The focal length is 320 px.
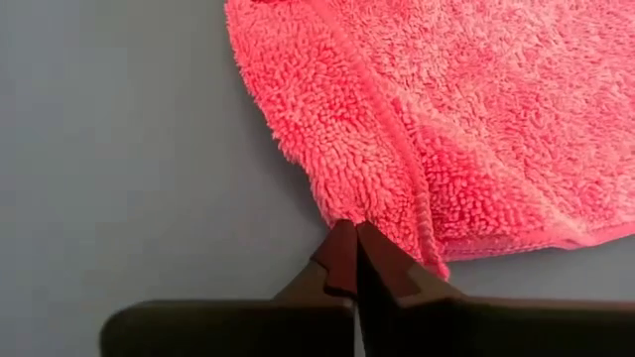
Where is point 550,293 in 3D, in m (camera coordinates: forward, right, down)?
(0.121, 0.087, 0.043)

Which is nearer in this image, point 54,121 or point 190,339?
point 190,339

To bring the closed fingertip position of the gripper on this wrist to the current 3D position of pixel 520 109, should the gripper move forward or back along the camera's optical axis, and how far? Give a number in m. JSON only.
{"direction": "forward", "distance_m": 0.034}

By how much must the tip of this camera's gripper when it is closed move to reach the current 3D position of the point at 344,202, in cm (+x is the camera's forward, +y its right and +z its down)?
(0.3, -0.2, -1.1)

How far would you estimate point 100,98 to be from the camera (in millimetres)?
112

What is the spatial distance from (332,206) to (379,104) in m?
0.046

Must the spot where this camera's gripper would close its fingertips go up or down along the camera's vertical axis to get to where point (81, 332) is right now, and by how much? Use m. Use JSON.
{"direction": "down", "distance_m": 0.024}

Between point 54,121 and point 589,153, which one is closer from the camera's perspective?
point 54,121

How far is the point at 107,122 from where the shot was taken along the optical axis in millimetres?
110

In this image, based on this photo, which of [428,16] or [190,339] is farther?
[428,16]

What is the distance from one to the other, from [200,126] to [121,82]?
0.109ft

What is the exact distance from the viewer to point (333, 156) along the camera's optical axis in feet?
0.384

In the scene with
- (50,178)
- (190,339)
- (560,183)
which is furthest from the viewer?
(560,183)

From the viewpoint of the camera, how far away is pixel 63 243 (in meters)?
0.095

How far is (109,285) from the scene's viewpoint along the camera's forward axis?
0.306 feet

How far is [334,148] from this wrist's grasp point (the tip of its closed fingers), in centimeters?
3.2

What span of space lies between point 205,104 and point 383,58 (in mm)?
76

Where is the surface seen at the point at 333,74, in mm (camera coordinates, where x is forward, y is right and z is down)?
(129, 5, -43)

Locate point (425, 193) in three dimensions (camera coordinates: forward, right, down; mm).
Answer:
(117, 38, 5)

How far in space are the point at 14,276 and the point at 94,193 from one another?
0.096ft

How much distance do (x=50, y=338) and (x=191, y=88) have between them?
88 mm

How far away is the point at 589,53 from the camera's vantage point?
0.522 ft

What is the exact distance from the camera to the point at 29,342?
0.280ft

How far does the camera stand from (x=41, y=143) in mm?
104

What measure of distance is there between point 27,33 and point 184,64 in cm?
5.5

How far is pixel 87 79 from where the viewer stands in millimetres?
114

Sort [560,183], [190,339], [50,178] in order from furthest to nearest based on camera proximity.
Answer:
[560,183] → [50,178] → [190,339]
